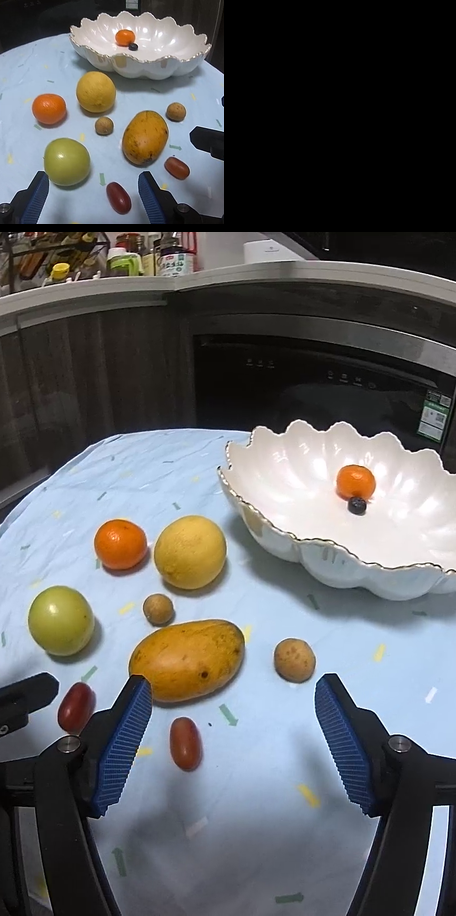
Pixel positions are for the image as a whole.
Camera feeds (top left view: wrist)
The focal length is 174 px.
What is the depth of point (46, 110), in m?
0.214
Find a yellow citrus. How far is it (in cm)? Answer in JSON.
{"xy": [96, 91], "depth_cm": 21.2}
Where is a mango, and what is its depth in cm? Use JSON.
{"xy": [144, 137], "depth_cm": 17.0}
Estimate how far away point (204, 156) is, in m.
0.181
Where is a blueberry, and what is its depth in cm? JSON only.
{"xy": [133, 47], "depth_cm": 34.2}
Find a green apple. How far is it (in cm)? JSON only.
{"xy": [66, 161], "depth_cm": 15.1}
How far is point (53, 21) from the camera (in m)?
0.561
